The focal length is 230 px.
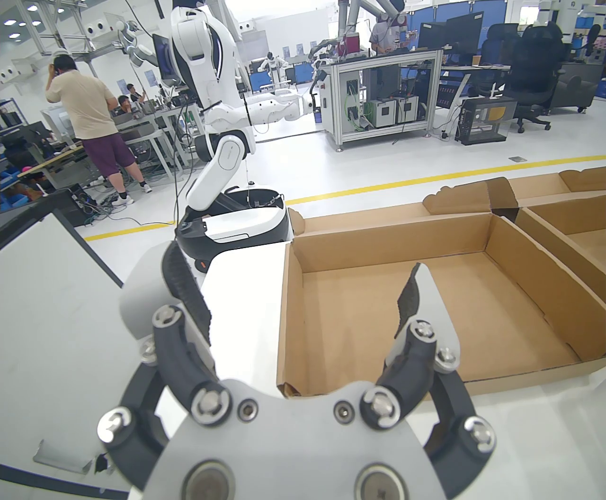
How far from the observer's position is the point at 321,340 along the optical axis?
11.45 inches

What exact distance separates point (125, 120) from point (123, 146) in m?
0.97

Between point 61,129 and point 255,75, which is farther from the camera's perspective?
point 255,75

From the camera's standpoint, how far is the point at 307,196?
2.11 m

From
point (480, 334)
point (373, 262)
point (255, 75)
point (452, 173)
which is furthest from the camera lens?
point (255, 75)

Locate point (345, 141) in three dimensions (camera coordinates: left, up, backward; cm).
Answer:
(-64.2, 141.5, -282.9)

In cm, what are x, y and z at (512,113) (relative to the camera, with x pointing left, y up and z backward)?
(-250.9, 160.7, -236.6)

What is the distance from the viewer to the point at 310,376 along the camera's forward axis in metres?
0.26

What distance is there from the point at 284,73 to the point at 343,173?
11.902 feet

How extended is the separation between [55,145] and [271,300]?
170.82 inches

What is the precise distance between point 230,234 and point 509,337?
3.971 ft

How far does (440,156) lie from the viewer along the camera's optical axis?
2.29 meters

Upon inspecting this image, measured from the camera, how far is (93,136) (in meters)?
2.17

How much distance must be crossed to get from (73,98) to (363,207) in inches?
111.43

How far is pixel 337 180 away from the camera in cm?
225.2

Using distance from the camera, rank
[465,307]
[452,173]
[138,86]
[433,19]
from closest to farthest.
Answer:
1. [465,307]
2. [452,173]
3. [433,19]
4. [138,86]

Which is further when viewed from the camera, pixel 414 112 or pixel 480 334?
pixel 414 112

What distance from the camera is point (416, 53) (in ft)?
7.57

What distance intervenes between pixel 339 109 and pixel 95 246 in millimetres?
3010

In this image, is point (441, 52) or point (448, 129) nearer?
point (441, 52)

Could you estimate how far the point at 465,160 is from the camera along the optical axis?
7.093 ft

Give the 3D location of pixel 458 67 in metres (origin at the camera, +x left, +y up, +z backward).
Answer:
(-1.756, 1.991, -2.244)

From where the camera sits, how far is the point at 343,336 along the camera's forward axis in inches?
11.36
